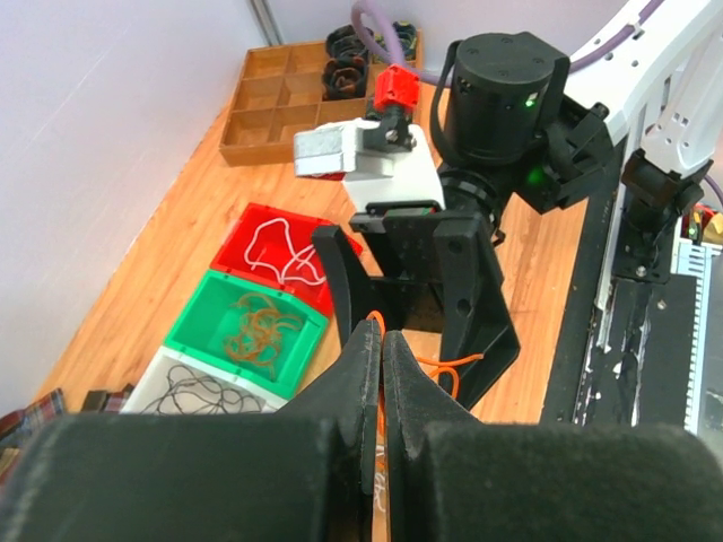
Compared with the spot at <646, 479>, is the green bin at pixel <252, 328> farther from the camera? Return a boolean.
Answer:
True
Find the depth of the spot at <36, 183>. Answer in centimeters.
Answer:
68.5 centimeters
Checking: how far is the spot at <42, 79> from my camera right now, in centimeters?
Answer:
66.3 centimeters
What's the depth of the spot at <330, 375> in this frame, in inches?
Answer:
4.0 inches
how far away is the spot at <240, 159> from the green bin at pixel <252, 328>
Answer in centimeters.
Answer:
33.3 centimeters
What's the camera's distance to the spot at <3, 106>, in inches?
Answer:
24.7 inches
